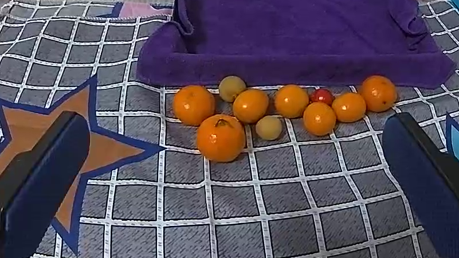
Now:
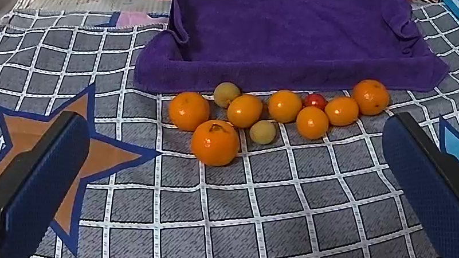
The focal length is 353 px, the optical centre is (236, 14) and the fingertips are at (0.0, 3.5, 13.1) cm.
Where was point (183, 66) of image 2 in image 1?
[187, 59]
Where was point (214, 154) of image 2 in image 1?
[219, 150]
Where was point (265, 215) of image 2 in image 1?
[271, 214]
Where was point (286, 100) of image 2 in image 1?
[293, 95]
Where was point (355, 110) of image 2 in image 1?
[362, 106]
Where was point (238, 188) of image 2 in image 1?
[244, 186]
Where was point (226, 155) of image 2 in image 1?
[232, 150]
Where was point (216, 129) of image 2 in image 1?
[222, 124]
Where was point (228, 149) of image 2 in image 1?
[234, 145]
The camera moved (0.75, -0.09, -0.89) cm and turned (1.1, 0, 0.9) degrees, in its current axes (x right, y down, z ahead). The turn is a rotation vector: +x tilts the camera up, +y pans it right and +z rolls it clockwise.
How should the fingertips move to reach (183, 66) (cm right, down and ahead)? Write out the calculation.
Match in image 1: (187, 59)
Lens distortion: small
Corrected for the turn = (187, 59) rotated by (-1.1, 0, -0.9) degrees = (188, 67)
Parallax in x = 188 − 183 = 5 px, too small to triangulate
Estimated depth ≈ 36.9 cm
Right of the camera ≈ -5.7 cm
Down from the camera ≈ 5.6 cm
From the fingertips = (right, down, depth) − fingertips = (-5.7, 5.6, 36.9) − (0.0, 3.5, 13.1) = (-5.7, 2.1, 23.8) cm
Between the fingers? no
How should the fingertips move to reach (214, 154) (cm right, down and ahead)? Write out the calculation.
Match in image 1: (219, 150)
Lens distortion: small
Corrected for the turn = (219, 150) rotated by (-1.1, 0, -0.9) degrees = (221, 158)
Parallax in x = 221 − 214 = 7 px, too small to triangulate
Estimated depth ≈ 29.2 cm
Right of the camera ≈ -1.9 cm
Down from the camera ≈ 12.3 cm
From the fingertips = (right, down, depth) − fingertips = (-1.9, 12.3, 29.2) − (0.0, 3.5, 13.1) = (-1.9, 8.8, 16.1) cm
Between the fingers? no
